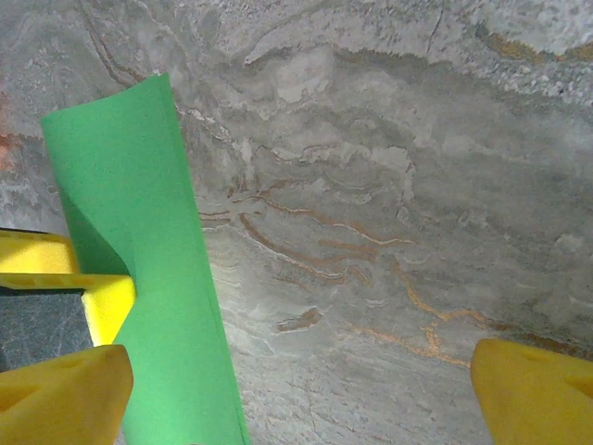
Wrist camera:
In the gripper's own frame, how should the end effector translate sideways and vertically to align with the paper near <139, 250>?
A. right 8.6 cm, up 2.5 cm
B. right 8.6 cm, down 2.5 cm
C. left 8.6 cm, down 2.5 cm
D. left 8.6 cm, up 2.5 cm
C. left 8.6 cm, down 2.5 cm
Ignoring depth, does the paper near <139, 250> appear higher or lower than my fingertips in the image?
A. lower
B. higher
B. higher
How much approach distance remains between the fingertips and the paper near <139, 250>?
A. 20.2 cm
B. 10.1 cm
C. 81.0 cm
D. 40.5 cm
B. 10.1 cm
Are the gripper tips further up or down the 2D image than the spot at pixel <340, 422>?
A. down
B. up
B. up
